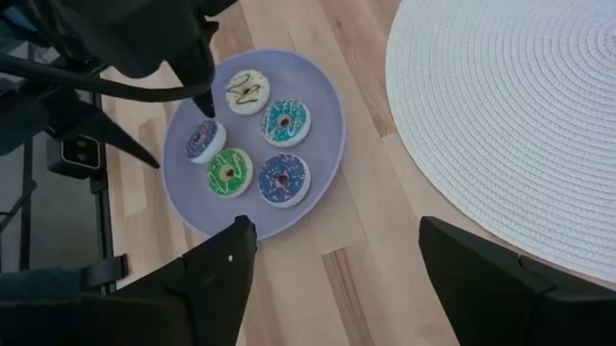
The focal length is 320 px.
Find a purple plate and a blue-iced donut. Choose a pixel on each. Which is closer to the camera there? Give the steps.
Purple plate: pixel (300, 82), depth ≈ 31.5 cm
Blue-iced donut: pixel (285, 172), depth ≈ 28.2 cm
Compare the depths: 28.2 < 31.5
Closer to the camera: blue-iced donut
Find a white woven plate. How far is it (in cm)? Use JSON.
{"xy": [501, 63], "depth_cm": 26.4}
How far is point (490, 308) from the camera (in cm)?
7.2
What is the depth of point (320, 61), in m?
0.33
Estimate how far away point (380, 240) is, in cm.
25.8
